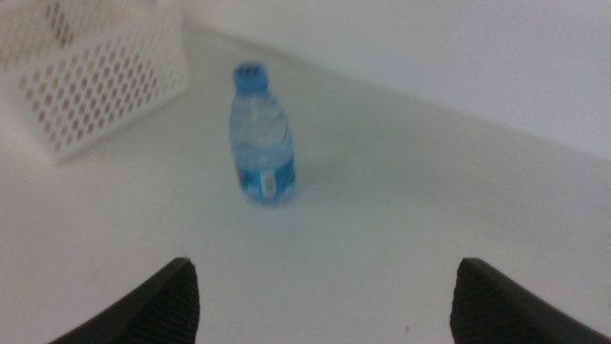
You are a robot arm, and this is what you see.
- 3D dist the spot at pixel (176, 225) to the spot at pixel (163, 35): 27.4 cm
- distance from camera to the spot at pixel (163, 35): 59.3 cm
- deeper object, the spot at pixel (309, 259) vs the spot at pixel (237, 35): the spot at pixel (237, 35)
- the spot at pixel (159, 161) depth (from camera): 55.7 cm
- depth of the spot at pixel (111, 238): 46.8 cm
